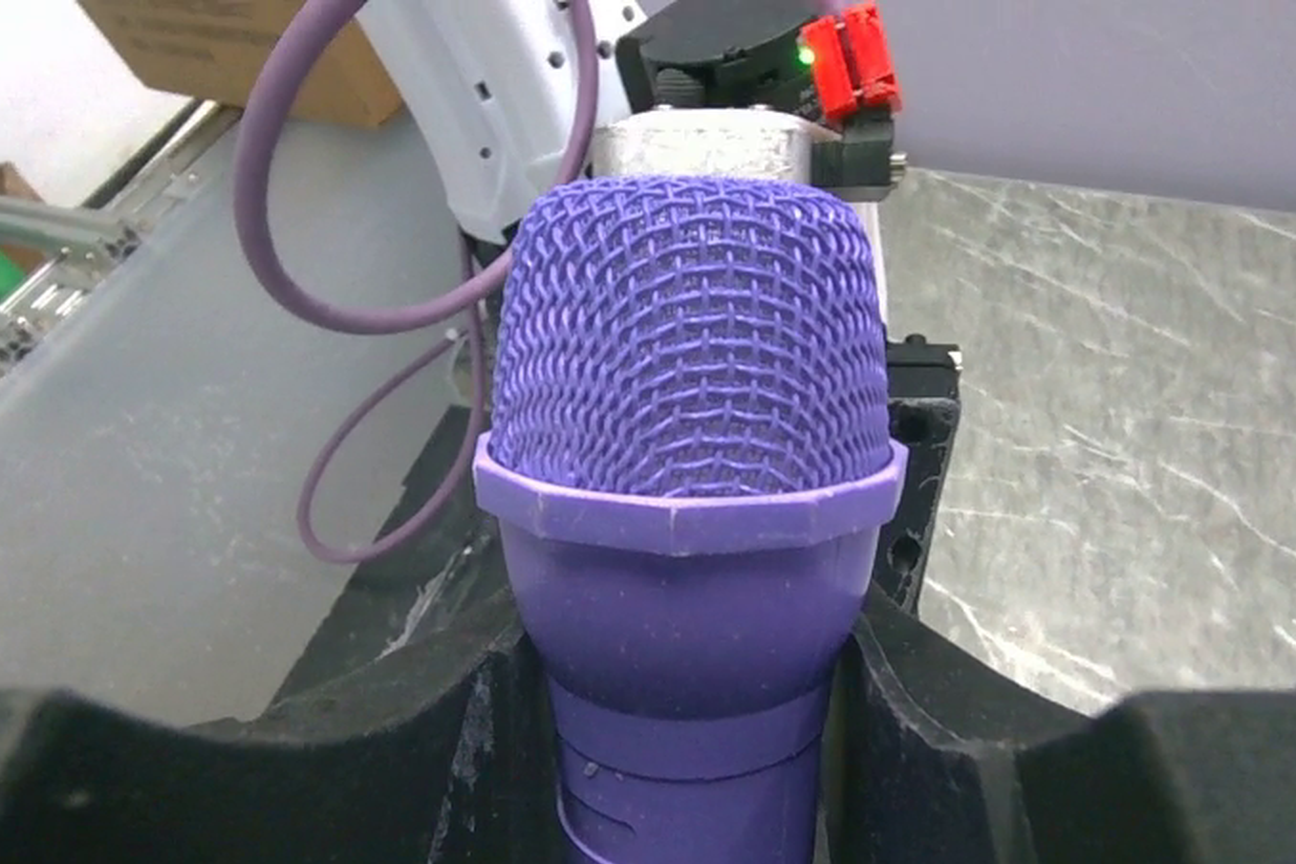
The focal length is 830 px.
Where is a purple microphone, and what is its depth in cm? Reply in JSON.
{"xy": [692, 459], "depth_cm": 8.2}
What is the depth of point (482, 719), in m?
0.083
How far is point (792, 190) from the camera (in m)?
0.087
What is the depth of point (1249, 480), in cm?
45.4
